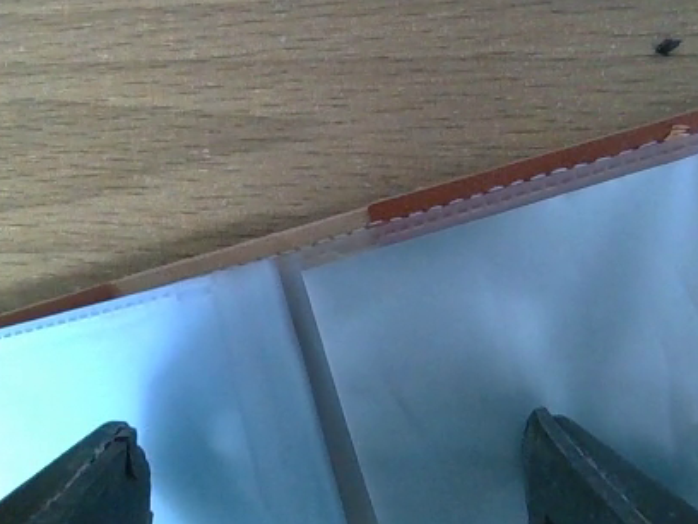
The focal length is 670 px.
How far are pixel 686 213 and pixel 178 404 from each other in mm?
81

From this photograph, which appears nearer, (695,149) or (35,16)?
(695,149)

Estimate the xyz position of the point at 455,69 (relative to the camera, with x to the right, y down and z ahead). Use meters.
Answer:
(0.016, -0.029, 0.101)

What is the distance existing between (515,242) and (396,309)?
2.0 cm

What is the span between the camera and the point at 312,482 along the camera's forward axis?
10.5 cm

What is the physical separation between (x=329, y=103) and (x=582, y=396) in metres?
0.058

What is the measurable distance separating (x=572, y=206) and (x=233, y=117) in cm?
5.4

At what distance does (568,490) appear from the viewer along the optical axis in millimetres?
83

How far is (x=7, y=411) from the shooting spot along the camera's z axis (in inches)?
4.45

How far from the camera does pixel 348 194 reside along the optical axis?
4.14 inches

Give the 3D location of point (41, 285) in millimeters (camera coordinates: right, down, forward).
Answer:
(-54, 4, 117)

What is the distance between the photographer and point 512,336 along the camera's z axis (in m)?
0.099

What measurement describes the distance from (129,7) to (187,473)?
0.078 m

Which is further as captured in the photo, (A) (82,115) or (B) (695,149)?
(A) (82,115)

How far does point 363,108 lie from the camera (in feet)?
0.341

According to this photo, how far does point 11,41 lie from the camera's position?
0.116m

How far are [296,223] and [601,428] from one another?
54mm

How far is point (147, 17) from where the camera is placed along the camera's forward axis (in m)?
0.110

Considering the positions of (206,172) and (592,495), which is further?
(206,172)

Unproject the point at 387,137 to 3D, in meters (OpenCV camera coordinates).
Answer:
(0.006, -0.019, 0.103)

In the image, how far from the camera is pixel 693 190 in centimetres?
9.3
